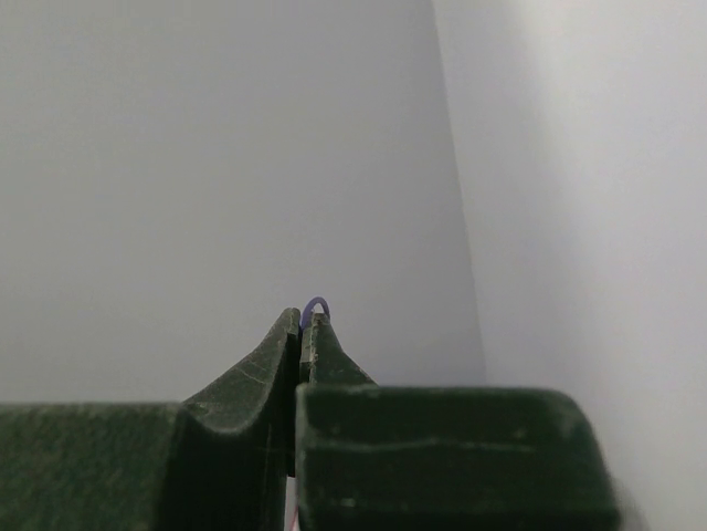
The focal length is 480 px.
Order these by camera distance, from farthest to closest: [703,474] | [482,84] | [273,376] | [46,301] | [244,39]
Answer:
[46,301] → [244,39] → [482,84] → [703,474] → [273,376]

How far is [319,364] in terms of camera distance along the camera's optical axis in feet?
0.32

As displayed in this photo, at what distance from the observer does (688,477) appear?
40.6cm

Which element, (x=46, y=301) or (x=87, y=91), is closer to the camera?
(x=87, y=91)

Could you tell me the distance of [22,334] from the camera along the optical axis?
67.1 cm

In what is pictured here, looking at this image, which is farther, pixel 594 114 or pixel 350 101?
pixel 350 101

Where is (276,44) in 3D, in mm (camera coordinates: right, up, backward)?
(-103, 294, -632)

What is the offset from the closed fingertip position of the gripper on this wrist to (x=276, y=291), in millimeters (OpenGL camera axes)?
(-102, -21, -573)

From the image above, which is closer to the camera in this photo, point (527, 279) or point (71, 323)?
point (527, 279)

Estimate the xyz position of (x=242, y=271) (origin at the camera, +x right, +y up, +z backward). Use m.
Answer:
(-0.166, -0.009, -0.704)

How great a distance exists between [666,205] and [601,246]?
0.09 metres

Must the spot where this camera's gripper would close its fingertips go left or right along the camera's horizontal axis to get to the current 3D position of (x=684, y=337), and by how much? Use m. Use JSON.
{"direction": "right", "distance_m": 0.264}

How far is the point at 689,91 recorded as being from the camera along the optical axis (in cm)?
32.2

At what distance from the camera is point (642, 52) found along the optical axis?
13.83 inches

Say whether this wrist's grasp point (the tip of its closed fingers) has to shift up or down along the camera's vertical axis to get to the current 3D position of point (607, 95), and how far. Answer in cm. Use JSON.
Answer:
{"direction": "up", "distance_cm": 15.4}

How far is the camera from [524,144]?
528 mm

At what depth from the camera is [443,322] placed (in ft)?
2.56

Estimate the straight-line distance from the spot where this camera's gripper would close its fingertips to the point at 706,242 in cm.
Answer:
31.7

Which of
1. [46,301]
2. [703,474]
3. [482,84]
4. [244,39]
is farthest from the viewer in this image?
[46,301]

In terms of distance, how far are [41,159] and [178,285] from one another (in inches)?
9.77

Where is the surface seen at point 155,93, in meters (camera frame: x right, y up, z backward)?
(-0.265, 0.229, -0.620)

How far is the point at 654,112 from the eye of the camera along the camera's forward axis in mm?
352

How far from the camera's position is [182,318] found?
70.6 cm

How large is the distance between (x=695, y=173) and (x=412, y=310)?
476 millimetres

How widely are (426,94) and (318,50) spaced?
0.534ft

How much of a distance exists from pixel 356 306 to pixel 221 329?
0.21 meters

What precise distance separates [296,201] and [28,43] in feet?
1.30
